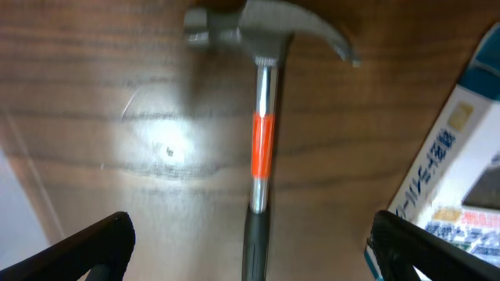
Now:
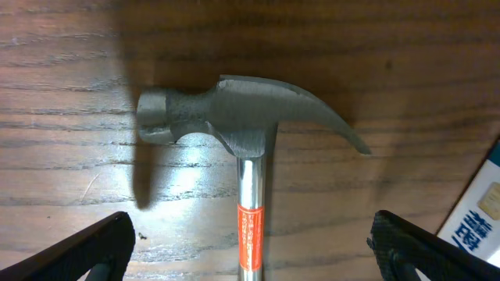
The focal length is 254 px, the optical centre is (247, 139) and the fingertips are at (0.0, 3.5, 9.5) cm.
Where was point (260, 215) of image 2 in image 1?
[271, 123]
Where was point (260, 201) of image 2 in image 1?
[272, 110]
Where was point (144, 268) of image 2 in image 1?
[168, 185]
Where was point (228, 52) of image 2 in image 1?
out of view
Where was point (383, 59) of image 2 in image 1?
out of view
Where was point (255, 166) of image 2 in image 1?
[270, 73]
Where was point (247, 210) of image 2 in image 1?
[261, 115]
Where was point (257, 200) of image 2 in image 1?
[270, 107]
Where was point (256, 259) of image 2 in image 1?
[266, 167]
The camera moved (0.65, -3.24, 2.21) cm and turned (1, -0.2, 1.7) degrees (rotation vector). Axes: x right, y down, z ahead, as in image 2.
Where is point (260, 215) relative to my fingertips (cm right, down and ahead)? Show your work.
In image 1: (271, 123)
Lens distortion: small
With the camera's turn undone = (271, 123) rotated by (-1, 0.2, -1.7) degrees = (271, 127)
Parallax in y = 127 - 215 = -88 px
Pixels from centre = 127 - 139 = -12 px
Depth = (focal length × move down - pixels from centre × move ahead) / parallax = (254 × (-3.24) - (-12) × 2.21) / (-88) = (-822.96 - (-26.52)) / (-88) = -796.44 / (-88) = 9.1 cm
Right of the camera = (x - centre x) × depth / focal length = (260 - 247) × 9.1 / 254 = 0.5 cm
Down from the camera = (y - centre y) × depth / focal length = (215 - 139) × 9.1 / 254 = 2.7 cm
Offset = (right, down, depth) - fingertips = (0.5, 2.7, 9.1) - (0.0, 3.5, 9.5) = (0.5, -0.8, -0.4) cm
If I closed now, would that point be between the fingertips? yes
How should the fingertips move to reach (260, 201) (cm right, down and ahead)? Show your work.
In image 1: (272, 110)
Lens distortion: small
With the camera's turn undone = (272, 110) rotated by (-1, 0.2, -1.7) degrees = (272, 114)
Parallax in y = 114 - 201 = -87 px
Pixels from centre = 114 - 139 = -25 px
Depth = (focal length × move down - pixels from centre × move ahead) / parallax = (254 × (-3.24) - (-25) × 2.21) / (-87) = (-822.96 - (-55.25)) / (-87) = -767.71 / (-87) = 8.8 cm
Right of the camera = (x - centre x) × depth / focal length = (260 - 247) × 8.8 / 254 = 0.5 cm
Down from the camera = (y - centre y) × depth / focal length = (201 - 139) × 8.8 / 254 = 2.1 cm
Offset = (right, down, depth) - fingertips = (0.5, 2.1, 8.8) - (0.0, 3.5, 9.5) = (0.5, -1.4, -0.7) cm
If I closed now, would that point be between the fingertips? maybe
